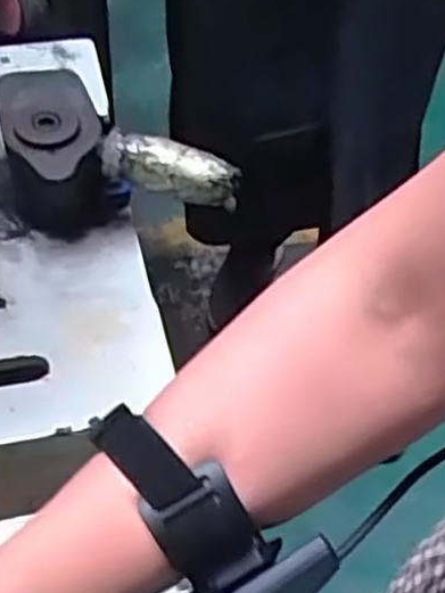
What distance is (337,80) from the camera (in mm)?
1143

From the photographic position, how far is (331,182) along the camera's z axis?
130.0cm

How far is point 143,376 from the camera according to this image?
0.556 meters

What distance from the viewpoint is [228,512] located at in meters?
0.322

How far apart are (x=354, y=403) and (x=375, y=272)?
0.051 metres

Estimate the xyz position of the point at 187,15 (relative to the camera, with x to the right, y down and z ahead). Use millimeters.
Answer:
(-45, -360, 1157)

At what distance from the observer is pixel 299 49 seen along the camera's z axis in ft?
3.558

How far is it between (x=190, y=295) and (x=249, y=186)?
0.561 metres

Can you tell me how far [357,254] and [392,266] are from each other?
0.019m

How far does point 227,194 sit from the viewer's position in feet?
1.917

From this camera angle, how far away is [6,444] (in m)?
0.517

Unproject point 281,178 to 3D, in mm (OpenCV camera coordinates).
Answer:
(85, -165, 1239)

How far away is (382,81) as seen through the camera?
1204 mm

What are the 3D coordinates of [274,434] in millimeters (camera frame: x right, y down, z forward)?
(20, 53, 323)

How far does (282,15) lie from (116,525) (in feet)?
2.747

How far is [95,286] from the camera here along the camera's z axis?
0.594 meters
